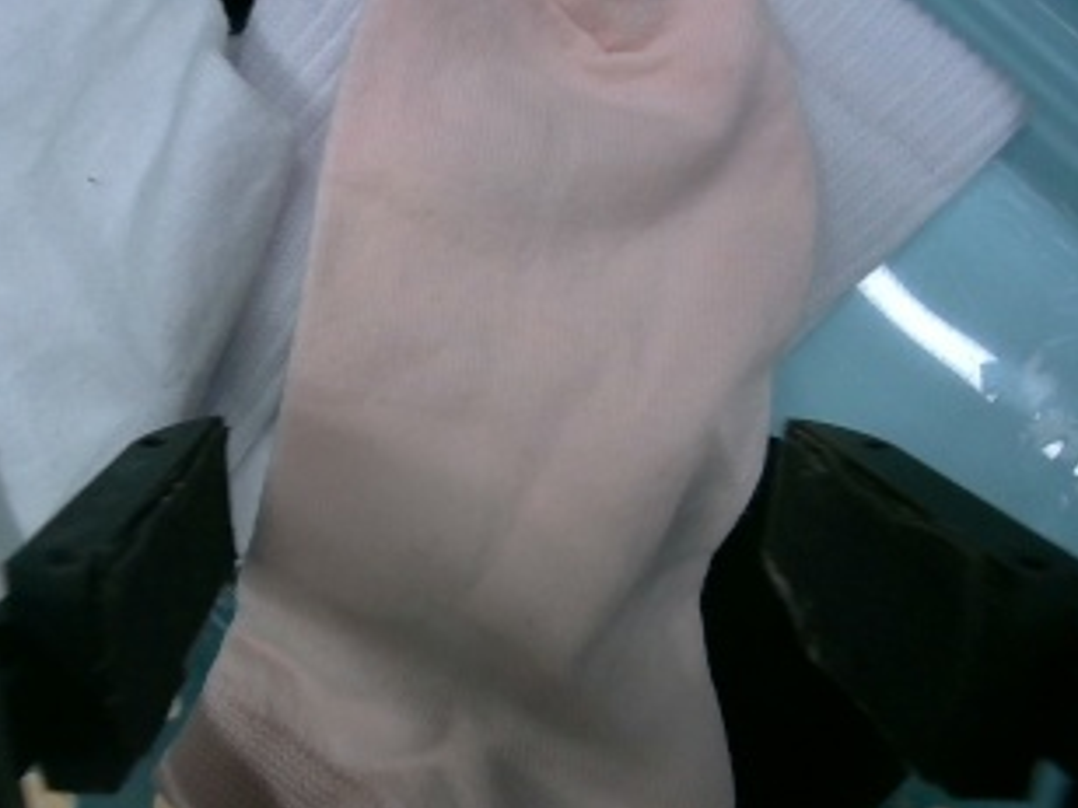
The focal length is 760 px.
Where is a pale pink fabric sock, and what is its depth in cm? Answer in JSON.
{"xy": [463, 687], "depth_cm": 11.3}
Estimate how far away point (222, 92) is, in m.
0.100
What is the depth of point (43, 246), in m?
0.122
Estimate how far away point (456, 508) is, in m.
0.110
